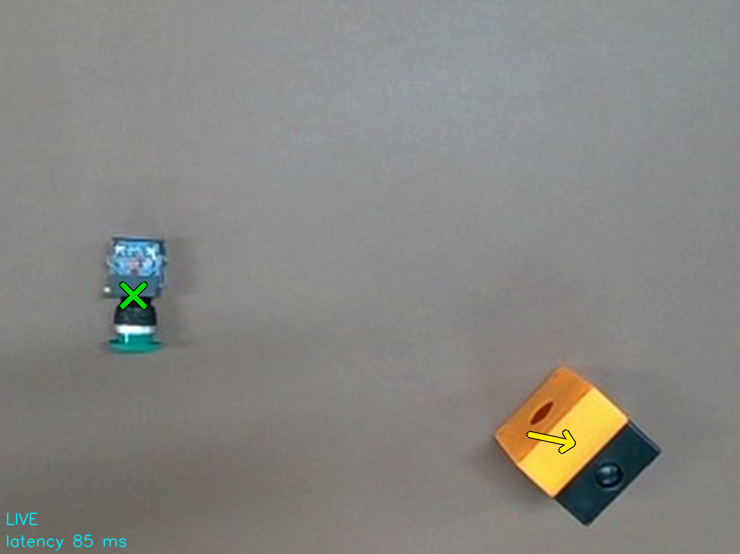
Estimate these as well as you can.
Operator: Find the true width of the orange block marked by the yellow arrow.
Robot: 9.1 centimeters
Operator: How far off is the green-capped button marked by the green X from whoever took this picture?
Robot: 60.7 centimeters
